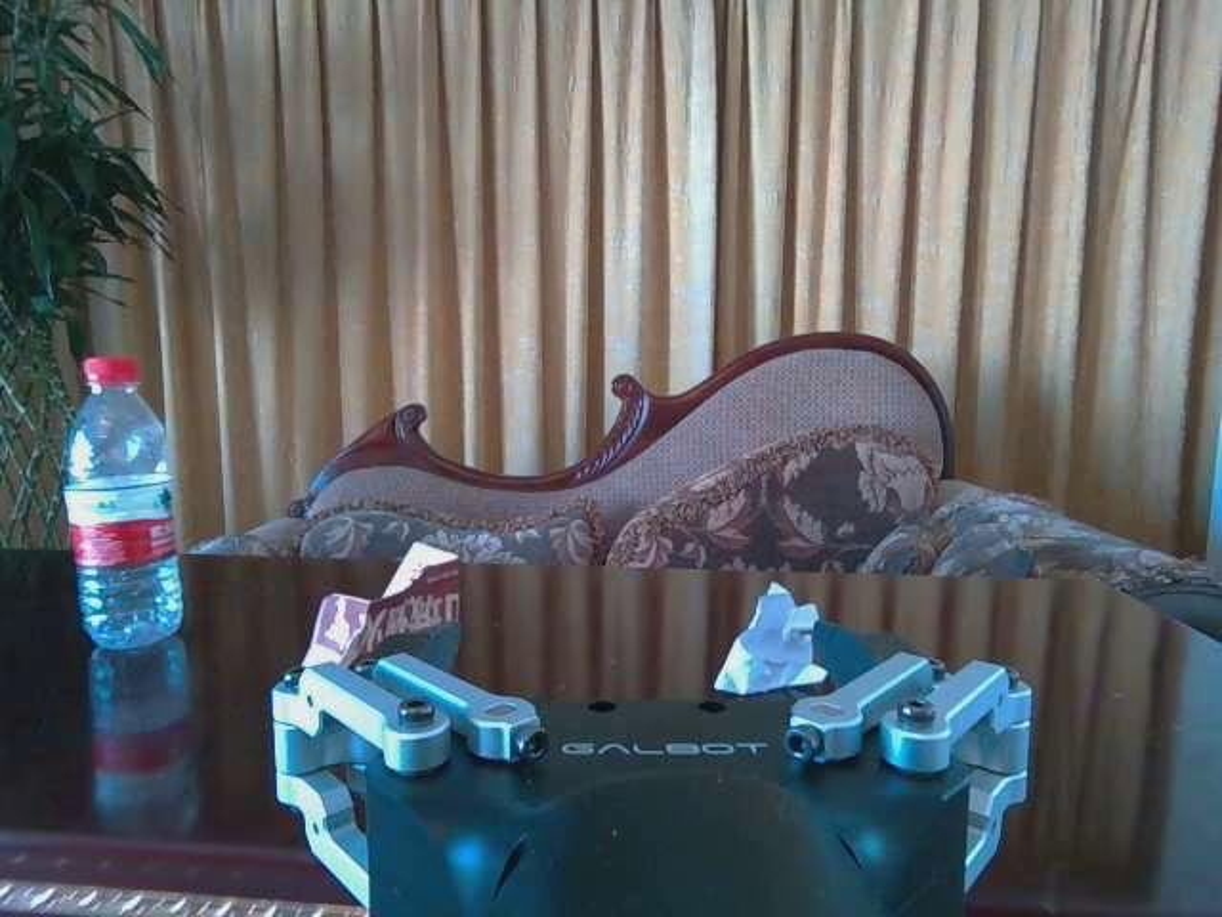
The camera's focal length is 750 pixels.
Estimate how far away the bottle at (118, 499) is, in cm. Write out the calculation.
Real span ≈ 20.6 cm
Edge pixels: (105, 357), (133, 646)
Span in pixels = √((133 − 105)² + (646 − 357)²) = 290 px
Depth = focal length × real span ÷ span in pixels = 750 × 20.6 ÷ 290 = 53.3 cm
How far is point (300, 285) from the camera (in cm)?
247.2
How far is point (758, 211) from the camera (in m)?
2.33
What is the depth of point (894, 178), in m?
2.29
